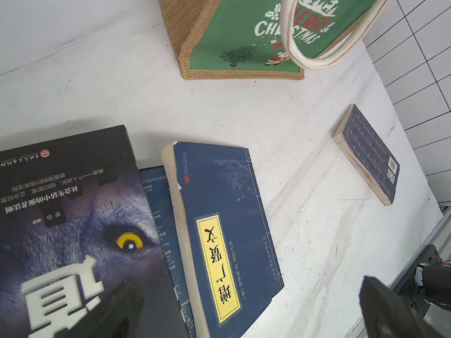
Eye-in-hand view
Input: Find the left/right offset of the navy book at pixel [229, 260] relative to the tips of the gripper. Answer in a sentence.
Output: Measured left/right from the fingertips, the navy book at pixel [229, 260] sits 1.8 cm left.
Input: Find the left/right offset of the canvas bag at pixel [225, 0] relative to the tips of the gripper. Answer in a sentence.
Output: Measured left/right from the fingertips, the canvas bag at pixel [225, 0] sits 2.1 cm left.
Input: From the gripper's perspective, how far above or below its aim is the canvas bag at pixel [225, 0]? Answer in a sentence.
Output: In the wrist view, the vertical jog that puts the tool tip in line with the canvas bag at pixel [225, 0] is 12.0 cm up.
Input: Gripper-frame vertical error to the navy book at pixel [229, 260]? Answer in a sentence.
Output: In the gripper's frame, the vertical correction needed to align with the navy book at pixel [229, 260] is 11.1 cm down.
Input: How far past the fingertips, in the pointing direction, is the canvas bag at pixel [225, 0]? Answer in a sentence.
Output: Counting only the direction the gripper points, the canvas bag at pixel [225, 0] is ahead of the jaw tips by 20.4 cm.
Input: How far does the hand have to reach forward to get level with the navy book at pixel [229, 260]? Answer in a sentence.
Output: The forward offset of the navy book at pixel [229, 260] from the gripper's fingertips along the gripper's axis is 10.8 cm.
